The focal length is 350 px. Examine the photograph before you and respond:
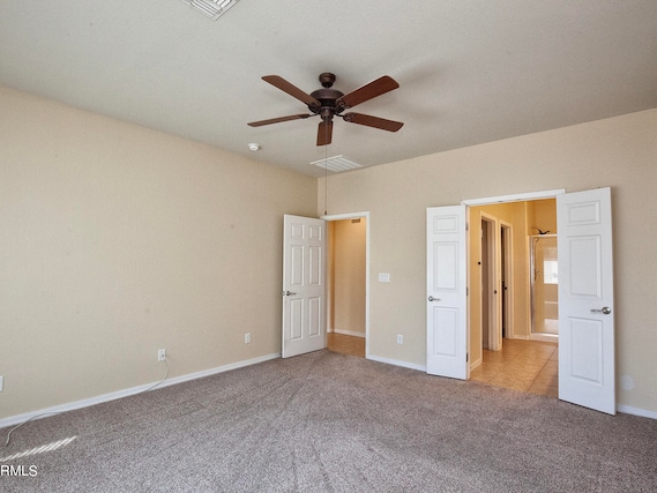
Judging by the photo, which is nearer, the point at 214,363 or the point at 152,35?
the point at 152,35

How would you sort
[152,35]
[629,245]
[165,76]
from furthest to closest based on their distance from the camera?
[629,245] > [165,76] > [152,35]

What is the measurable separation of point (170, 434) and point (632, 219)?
173 inches

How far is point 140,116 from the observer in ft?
11.3

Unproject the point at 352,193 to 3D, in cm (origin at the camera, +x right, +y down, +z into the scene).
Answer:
(36, -81, 539)

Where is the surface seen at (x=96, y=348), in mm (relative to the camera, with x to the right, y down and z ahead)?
(-2209, 966, 3319)

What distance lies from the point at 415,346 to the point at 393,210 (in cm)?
186

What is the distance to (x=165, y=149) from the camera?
3.89m

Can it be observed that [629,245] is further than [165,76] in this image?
Yes

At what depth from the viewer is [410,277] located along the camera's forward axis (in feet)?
15.5

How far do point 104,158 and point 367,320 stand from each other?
3.75 meters

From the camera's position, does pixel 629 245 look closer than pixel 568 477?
No

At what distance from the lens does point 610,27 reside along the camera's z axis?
2152mm

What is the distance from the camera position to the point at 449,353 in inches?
167

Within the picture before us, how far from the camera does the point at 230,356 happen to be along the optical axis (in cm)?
443

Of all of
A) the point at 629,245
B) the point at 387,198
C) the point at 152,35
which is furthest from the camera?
the point at 387,198

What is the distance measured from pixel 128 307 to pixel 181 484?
2.03 meters

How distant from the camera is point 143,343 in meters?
3.66

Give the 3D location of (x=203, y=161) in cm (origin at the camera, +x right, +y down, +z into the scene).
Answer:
(-151, -103, 425)

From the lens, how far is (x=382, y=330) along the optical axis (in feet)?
16.2

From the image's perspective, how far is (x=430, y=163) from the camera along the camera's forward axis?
4639 millimetres

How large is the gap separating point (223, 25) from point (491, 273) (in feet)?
17.1

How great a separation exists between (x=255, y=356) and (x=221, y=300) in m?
0.95
